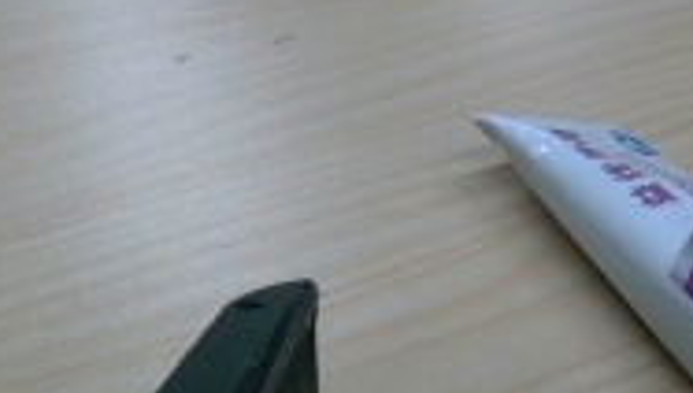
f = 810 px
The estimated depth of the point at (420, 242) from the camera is 18.5 centimeters.
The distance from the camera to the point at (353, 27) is 27.6 centimeters.
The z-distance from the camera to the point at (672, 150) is 20.5 centimeters.
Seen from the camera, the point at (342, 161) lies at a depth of 21.4 centimeters.
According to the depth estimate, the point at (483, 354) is 15.6 centimeters from the camera.
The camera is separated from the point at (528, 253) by 17.8 centimeters.
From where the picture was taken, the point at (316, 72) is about 25.4 centimeters away.
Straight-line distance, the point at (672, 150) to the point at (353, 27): 11.7 centimeters.
